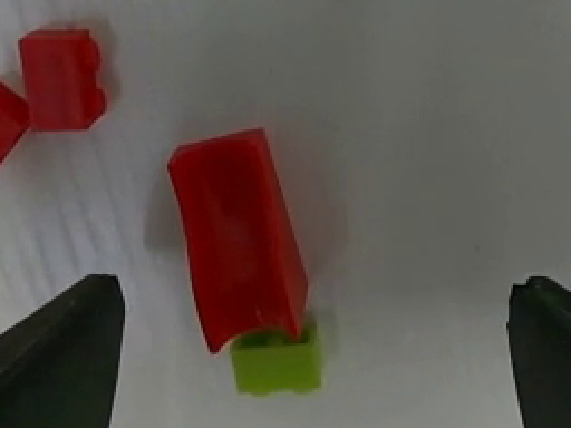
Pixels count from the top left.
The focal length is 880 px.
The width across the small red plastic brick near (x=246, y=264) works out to 0.018 metres.
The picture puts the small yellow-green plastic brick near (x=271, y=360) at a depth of 0.162 metres.
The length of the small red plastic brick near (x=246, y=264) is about 0.033 metres.
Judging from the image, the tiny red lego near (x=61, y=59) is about 0.017 metres long.
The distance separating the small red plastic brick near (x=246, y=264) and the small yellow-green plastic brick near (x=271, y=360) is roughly 0.022 metres.
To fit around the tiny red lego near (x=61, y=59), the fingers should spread 0.012 metres.
